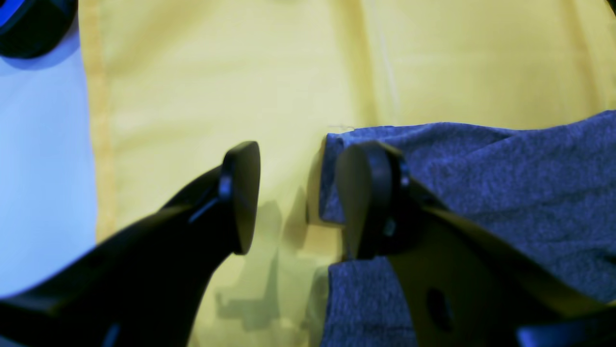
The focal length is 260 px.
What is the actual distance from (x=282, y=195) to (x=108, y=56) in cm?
15.9

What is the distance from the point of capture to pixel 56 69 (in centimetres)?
18.1

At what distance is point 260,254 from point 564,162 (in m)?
0.260

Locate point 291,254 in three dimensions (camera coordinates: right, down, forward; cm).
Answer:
(-1.6, 5.9, 19.9)

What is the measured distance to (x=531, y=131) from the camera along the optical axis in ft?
0.697

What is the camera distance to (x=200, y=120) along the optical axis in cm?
19.3

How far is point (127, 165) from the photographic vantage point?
185 millimetres

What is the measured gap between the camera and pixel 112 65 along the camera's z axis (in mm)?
185

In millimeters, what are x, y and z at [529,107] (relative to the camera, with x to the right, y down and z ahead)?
(193, -61, 231)

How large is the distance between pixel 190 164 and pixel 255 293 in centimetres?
10.7

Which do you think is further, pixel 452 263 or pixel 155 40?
pixel 155 40

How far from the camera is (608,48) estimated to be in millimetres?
245

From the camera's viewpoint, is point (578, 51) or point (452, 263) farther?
point (578, 51)

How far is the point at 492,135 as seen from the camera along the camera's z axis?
0.216 meters

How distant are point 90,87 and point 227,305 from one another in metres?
0.184

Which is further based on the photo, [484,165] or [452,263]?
[484,165]

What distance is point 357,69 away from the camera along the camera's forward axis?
0.210 meters

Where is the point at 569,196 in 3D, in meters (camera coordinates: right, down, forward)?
(0.221, 0.017, 0.222)

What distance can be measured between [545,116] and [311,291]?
25.6 cm

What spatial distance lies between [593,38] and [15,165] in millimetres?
494

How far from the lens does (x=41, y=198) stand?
0.580ft
